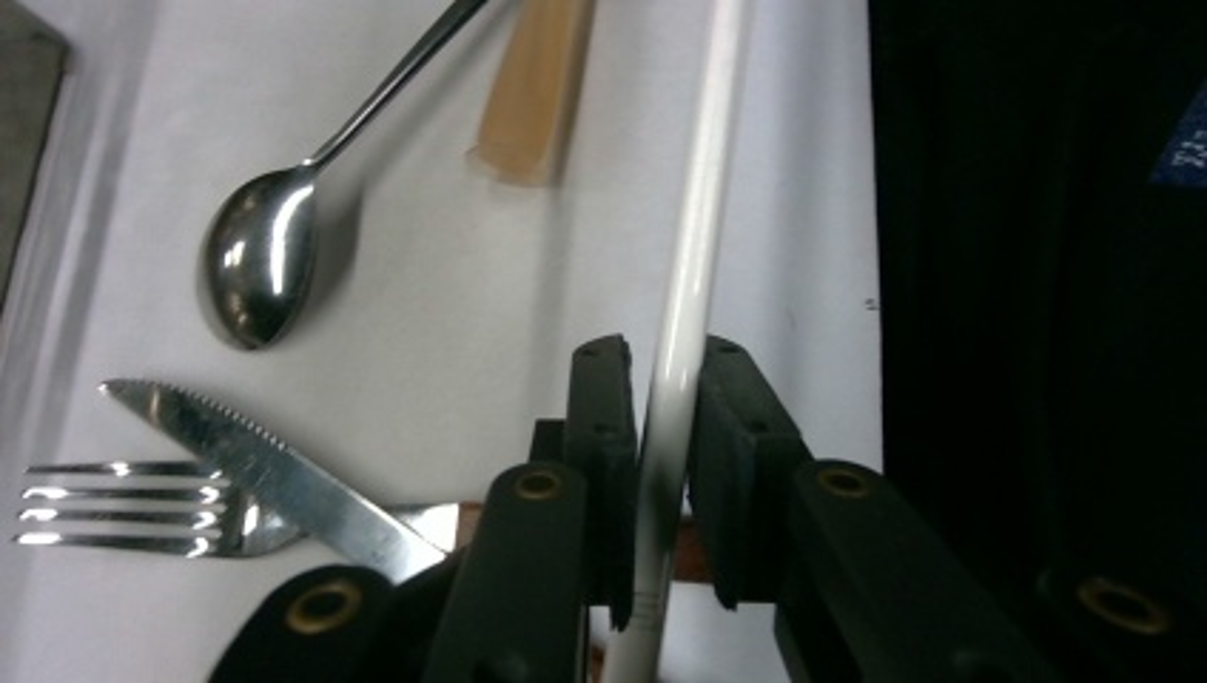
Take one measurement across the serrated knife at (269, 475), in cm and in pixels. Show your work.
True size ≈ 1.4 cm
Edges: (257, 494), (288, 447)
Apparent size = √((288 − 257)² + (494 − 447)²) = 56 px
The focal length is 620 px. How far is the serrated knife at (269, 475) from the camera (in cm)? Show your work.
Distance from the camera = focal length × true size / apparent size = 620 × 1.4 / 56 = 15.5 cm
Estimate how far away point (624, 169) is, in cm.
16.8
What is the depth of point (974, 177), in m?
0.213
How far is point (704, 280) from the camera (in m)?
0.091
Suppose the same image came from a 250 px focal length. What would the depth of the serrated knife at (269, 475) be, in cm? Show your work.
Distance from the camera = focal length × true size / apparent size = 250 × 1.4 / 56 = 6.2 cm
